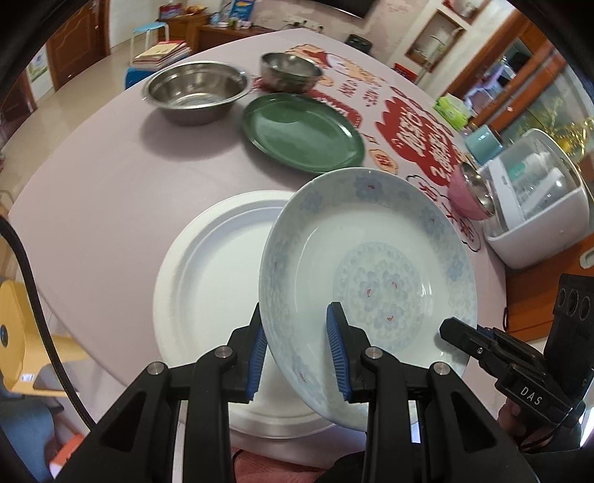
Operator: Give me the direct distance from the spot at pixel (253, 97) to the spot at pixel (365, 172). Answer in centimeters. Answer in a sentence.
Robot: The estimated distance from the spot at pixel (365, 172) to the spot at pixel (253, 97) is 27.3cm.
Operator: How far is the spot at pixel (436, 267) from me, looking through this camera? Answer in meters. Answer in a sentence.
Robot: Along the camera's viewing axis, the spot at pixel (436, 267) is 0.167m out.
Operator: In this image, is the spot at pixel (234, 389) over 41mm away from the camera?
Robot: yes
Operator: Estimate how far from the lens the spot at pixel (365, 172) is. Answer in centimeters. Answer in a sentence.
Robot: The spot at pixel (365, 172) sits 15.5cm from the camera.
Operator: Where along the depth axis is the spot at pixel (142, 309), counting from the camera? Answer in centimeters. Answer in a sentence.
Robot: The estimated depth of the spot at pixel (142, 309) from the camera is 16.2cm.
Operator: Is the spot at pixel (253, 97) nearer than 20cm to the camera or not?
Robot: no
